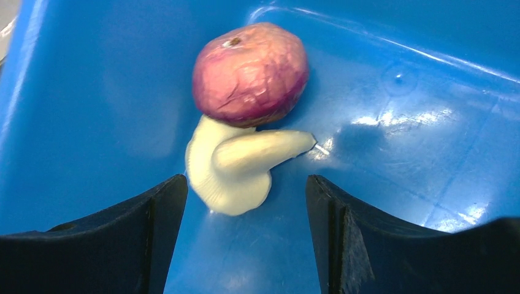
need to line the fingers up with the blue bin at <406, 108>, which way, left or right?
Right.
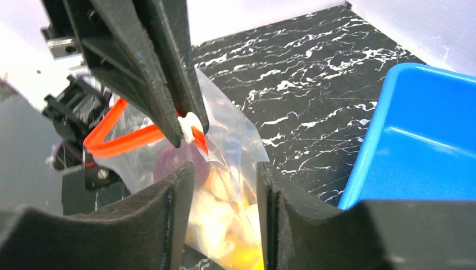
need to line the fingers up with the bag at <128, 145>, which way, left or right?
Left.
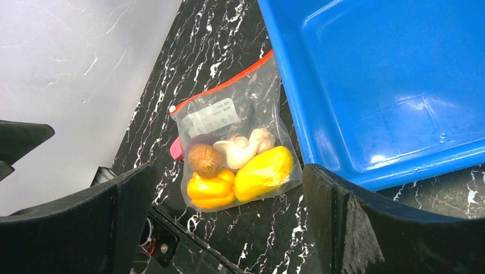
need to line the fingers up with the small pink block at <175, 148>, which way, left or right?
Left.
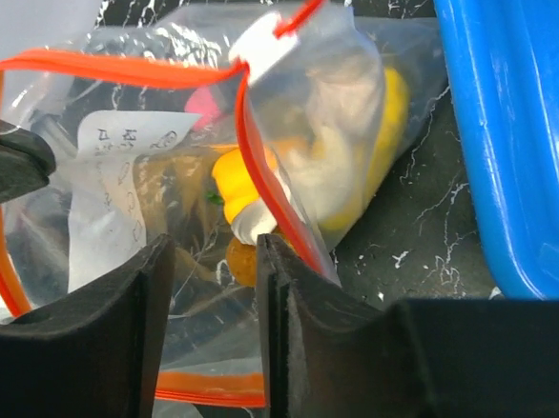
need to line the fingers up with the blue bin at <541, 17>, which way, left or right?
Right.
